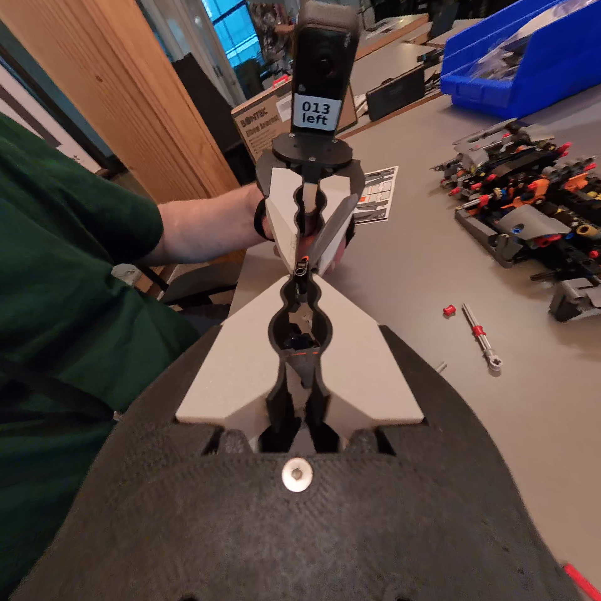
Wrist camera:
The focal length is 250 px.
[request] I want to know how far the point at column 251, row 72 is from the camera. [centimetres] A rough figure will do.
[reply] 472 cm
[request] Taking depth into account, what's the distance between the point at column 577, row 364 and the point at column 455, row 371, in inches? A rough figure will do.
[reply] 3 in
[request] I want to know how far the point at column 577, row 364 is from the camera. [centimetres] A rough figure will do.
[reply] 17 cm
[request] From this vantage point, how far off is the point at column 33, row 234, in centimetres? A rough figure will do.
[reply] 24 cm
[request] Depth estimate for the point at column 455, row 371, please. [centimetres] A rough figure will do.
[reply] 19 cm
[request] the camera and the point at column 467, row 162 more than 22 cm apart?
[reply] yes
